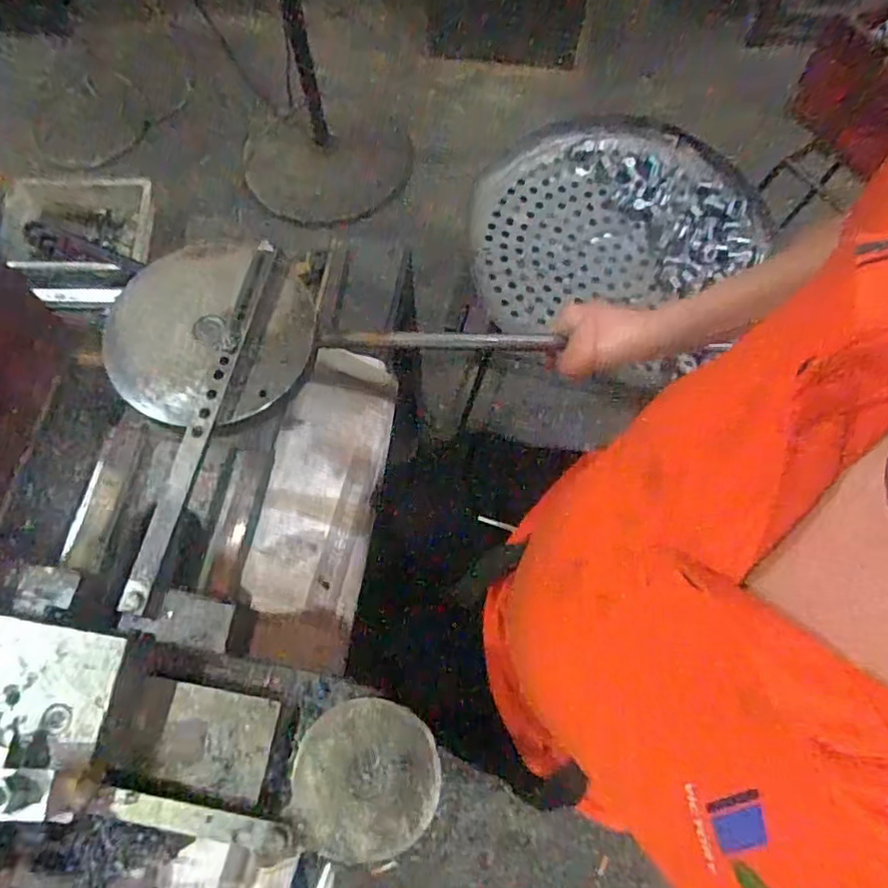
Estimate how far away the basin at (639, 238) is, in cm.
81.7
